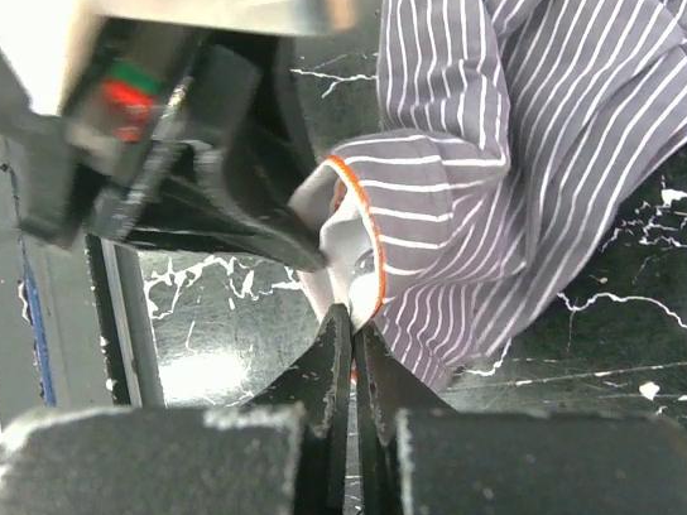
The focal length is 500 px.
how much deeper in the frame is the surface at (222, 365) than the surface at (505, 153)
I need it in cm. Leave out the unit.
12.8
Which lies at a shorter distance from the camera: the surface at (507, 260) or the surface at (217, 350)?
surface at (507, 260)
Find the depth of the surface at (378, 399). I need it in cm. Leave out the unit.
8.0
